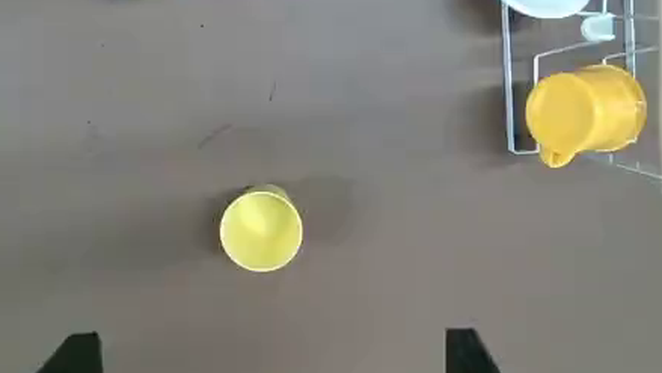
### What's the along-axis gap between the gripper tips and the yellow cup located at (x=261, y=228)? Answer in m.
0.432 m

### Is my end effector aligned on the yellow cup located at (x=261, y=228) inside 0.05 m? Yes or no?
No

